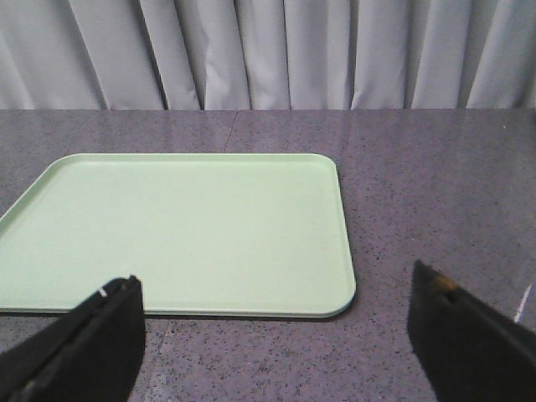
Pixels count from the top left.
the tray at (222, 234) less than 700 mm from the end effector fingertips
Return a boolean.
Answer:
True
